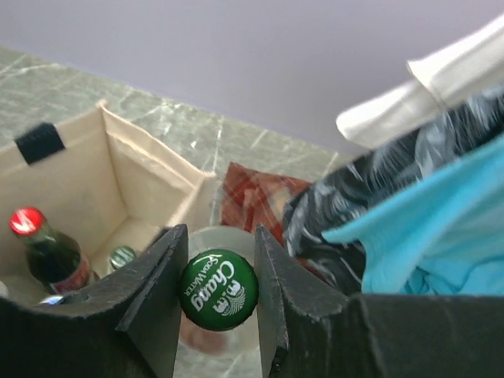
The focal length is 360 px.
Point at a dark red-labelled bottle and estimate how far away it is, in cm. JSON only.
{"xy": [58, 264], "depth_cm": 36.4}
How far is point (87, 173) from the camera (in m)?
0.406
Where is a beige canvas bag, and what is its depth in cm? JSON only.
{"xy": [118, 186], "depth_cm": 48.7}
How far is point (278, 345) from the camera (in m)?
0.079
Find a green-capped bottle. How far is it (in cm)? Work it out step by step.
Position in the image: (219, 283)
Edge pixels: (218, 249), (218, 330)
Apparent size = 330 − 249 = 81 px
Physical size ≈ 2.7 cm
Distance from the camera = focal length × physical size / apparent size = 360 × 2.7 / 81 = 12.0 cm
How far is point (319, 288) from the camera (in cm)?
8.3
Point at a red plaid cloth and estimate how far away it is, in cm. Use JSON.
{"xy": [257, 195], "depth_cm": 60.1}
